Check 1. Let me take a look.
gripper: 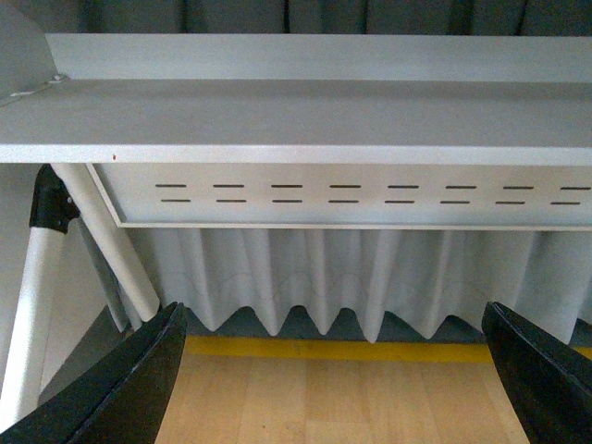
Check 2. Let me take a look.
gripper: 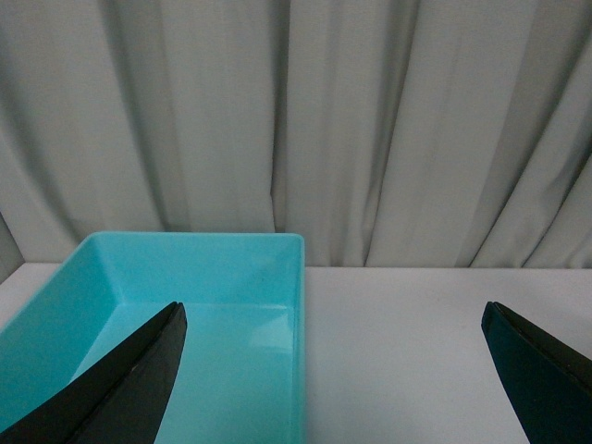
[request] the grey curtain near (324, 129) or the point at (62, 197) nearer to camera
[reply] the grey curtain near (324, 129)
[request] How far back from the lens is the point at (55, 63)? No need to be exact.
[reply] roughly 38 cm
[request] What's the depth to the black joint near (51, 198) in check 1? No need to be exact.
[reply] roughly 52 cm
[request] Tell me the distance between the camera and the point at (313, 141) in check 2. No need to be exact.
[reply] roughly 42 cm
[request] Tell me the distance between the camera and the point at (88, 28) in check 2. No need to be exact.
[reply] roughly 35 cm
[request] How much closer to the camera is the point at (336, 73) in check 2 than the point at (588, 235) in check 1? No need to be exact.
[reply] 25 cm
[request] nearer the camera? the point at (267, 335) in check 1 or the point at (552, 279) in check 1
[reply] the point at (552, 279) in check 1
